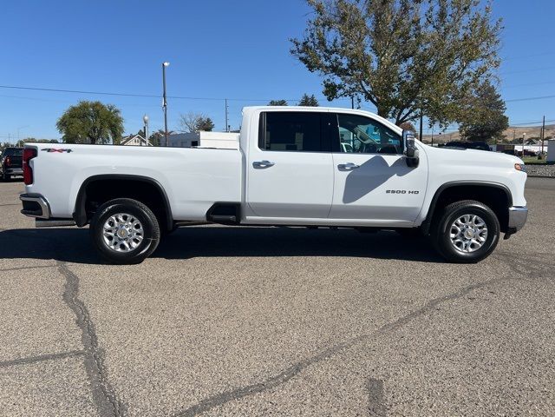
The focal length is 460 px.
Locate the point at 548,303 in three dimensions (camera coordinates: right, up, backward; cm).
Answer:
(271, -95, -462)

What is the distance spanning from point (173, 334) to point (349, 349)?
4.77 feet

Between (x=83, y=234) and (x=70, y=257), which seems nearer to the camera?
(x=70, y=257)

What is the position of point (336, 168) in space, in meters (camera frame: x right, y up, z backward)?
(0.75, 0.50, -5.85)

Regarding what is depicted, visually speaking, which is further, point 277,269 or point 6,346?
point 277,269

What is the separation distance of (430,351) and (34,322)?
11.0 ft

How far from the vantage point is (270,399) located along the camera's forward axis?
2908 mm

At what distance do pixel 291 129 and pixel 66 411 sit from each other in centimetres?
420

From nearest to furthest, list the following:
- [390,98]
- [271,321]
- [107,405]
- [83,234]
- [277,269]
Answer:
1. [107,405]
2. [271,321]
3. [277,269]
4. [83,234]
5. [390,98]

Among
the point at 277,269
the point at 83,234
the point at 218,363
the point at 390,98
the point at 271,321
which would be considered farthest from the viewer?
the point at 390,98

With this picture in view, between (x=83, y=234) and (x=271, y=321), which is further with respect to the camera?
(x=83, y=234)

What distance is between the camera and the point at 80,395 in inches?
115

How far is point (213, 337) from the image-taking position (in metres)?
3.79

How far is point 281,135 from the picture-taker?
5.99 meters

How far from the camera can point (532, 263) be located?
6199 millimetres

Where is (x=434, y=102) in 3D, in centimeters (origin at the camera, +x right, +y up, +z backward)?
(623, 420, -1839)

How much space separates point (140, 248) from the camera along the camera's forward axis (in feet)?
19.2

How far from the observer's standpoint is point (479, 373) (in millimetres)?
3258

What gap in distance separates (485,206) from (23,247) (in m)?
6.66

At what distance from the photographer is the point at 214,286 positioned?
5121 mm

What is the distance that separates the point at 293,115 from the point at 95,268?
3.20 metres

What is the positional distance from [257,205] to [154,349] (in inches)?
106

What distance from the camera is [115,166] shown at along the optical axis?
5711 millimetres
